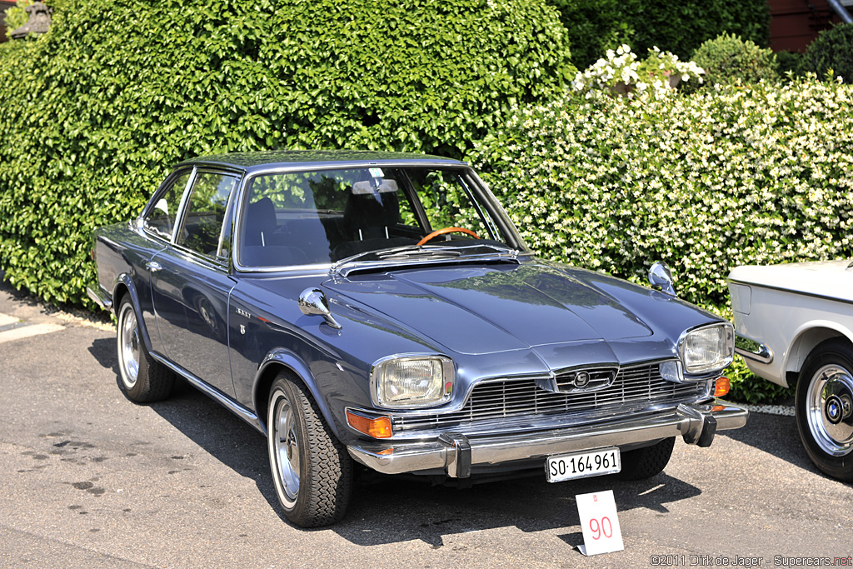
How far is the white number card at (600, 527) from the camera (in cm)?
411.3
